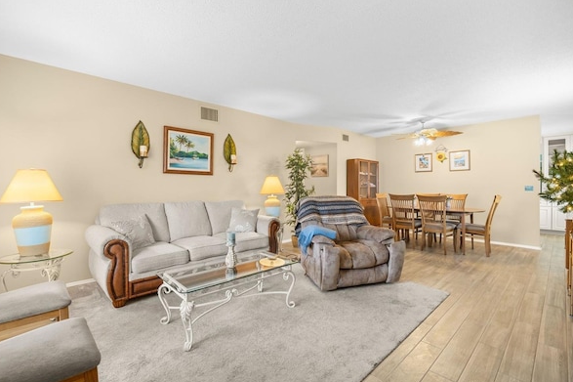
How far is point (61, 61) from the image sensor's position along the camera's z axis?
2.82 metres

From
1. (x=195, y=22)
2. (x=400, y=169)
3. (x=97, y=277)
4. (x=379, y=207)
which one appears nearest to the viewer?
(x=195, y=22)

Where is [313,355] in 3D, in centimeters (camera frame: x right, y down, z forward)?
(19, 112, 184)

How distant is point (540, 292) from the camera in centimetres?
294

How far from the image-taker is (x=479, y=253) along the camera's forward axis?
4.60 m

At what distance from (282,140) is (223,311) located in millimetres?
3593

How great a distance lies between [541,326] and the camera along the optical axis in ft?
7.33

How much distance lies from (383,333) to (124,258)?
240 cm

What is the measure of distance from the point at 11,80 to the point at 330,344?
13.0 feet

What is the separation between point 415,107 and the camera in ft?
14.8

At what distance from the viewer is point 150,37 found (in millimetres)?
2393

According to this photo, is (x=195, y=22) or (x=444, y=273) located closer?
(x=195, y=22)

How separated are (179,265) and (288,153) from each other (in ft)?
10.6

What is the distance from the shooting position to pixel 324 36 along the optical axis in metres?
2.41

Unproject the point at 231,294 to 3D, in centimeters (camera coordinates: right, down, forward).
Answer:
(-49, 92, 237)

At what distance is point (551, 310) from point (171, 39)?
4.31m

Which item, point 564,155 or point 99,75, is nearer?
point 564,155

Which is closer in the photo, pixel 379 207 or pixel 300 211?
pixel 300 211

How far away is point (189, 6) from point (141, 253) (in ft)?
7.54

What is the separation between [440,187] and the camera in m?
6.23

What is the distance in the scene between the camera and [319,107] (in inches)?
180

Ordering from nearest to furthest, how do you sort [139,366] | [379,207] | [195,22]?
1. [139,366]
2. [195,22]
3. [379,207]

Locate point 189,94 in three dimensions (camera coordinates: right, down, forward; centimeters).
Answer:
(-141, -140, 384)
